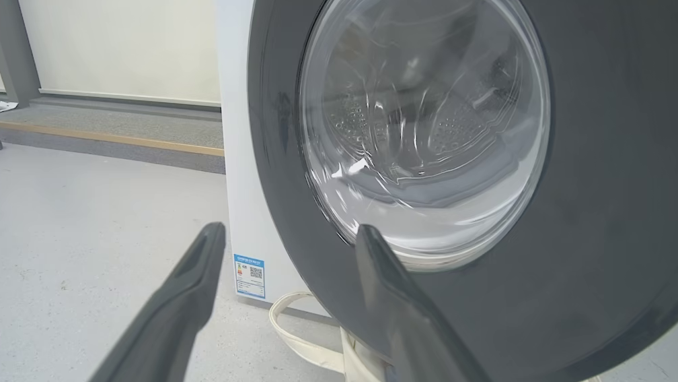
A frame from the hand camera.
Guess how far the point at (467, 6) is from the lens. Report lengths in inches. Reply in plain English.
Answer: The range from the camera to the point at (467, 6) is 18.1 in.
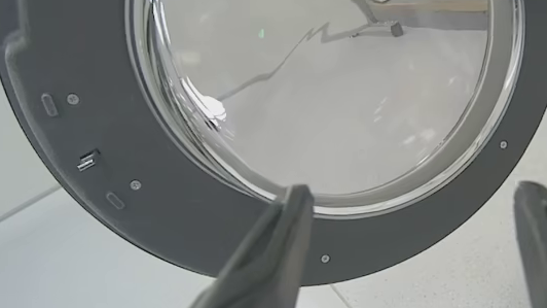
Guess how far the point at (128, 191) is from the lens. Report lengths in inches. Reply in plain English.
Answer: The range from the camera to the point at (128, 191) is 18.0 in.
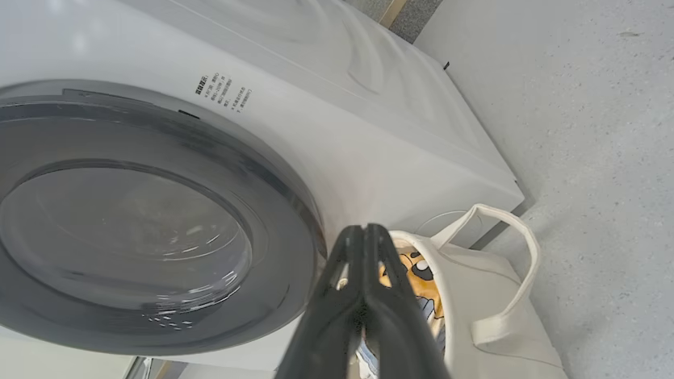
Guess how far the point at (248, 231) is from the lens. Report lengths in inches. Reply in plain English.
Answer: The range from the camera to the point at (248, 231) is 22.0 in.
